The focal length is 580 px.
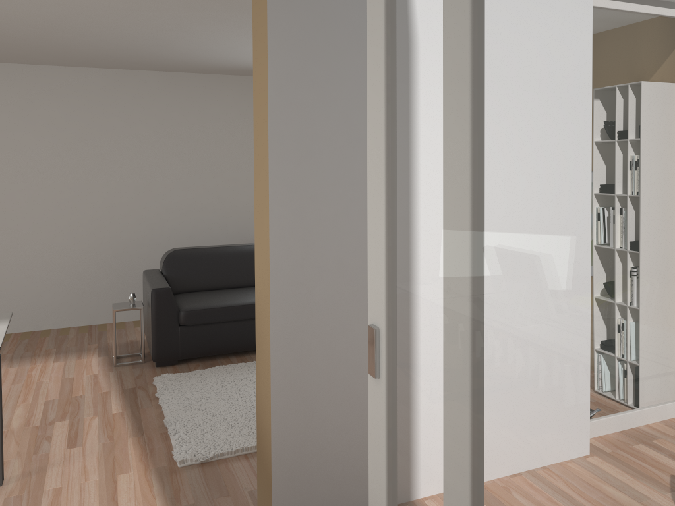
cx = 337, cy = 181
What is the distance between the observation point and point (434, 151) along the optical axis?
1499mm

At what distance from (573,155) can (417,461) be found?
1.01 metres

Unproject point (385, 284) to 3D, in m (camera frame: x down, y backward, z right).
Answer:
(0.31, -1.73, 0.14)

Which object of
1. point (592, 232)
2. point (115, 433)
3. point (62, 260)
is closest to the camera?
point (592, 232)

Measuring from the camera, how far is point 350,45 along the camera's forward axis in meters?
2.62

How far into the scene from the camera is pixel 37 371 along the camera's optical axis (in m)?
4.61

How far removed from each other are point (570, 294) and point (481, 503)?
602 mm

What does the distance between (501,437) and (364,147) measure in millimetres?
1587

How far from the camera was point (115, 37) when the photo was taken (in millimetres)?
4496

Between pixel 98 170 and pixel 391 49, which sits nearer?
pixel 391 49

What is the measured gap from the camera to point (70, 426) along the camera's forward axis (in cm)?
363

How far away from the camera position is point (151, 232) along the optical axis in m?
6.14

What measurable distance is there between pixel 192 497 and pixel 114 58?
3.93 meters

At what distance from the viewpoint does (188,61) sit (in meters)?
5.57

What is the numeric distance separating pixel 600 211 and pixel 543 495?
0.59 meters

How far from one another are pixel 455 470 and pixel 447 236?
58 centimetres

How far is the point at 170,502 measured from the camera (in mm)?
2804

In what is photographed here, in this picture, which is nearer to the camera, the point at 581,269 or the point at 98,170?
the point at 581,269

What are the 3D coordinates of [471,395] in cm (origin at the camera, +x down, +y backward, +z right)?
(51, -137, 32)

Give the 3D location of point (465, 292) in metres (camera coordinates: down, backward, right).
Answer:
(0.27, -1.38, 0.31)

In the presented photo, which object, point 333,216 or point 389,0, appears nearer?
point 389,0

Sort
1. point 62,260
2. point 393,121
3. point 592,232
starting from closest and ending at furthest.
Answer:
point 592,232, point 393,121, point 62,260

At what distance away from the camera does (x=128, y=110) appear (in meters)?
6.02
